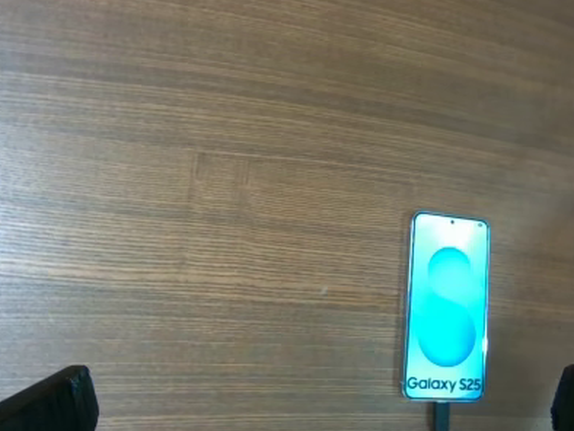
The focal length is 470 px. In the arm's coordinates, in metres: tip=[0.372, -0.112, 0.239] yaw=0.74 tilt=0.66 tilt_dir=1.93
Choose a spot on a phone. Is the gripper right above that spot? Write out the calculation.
Phone: at (449, 245)
Where the gripper would land: (228, 322)
Offset right in the picture ≈ 0.172 m
Offset up in the picture ≈ 0.061 m
Picture right, in the arm's axes = (cos(yaw), sin(yaw)) = (cos(0.74), sin(0.74)) = (0.738, 0.674)
Picture up, in the arm's axes = (-sin(yaw), cos(yaw)) = (-0.674, 0.738)
Move = offset right × picture right + offset up × picture up = 0.172 × (0.738, 0.674) + 0.061 × (-0.674, 0.738) = (0.086, 0.161) m
Goal = tip + move = (0.372, -0.112) + (0.086, 0.161) = (0.458, 0.049) m
Distance to move = √(0.086² + 0.161²) = 0.183 m
Lined up (within 0.02 m)? 0.183 ≥ 0.02, so no
